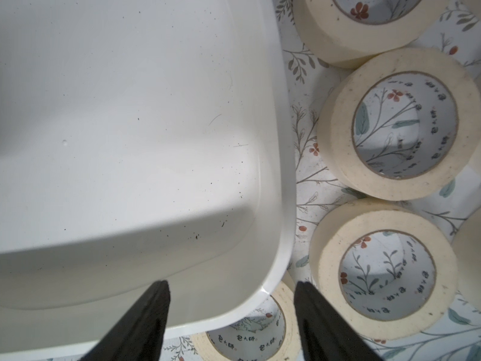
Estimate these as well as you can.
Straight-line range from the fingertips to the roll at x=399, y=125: 8.6 in.
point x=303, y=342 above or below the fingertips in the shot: Below.
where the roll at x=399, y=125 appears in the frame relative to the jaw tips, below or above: Above.
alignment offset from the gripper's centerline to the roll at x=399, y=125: Right 6.4 in, then up 1.6 in.
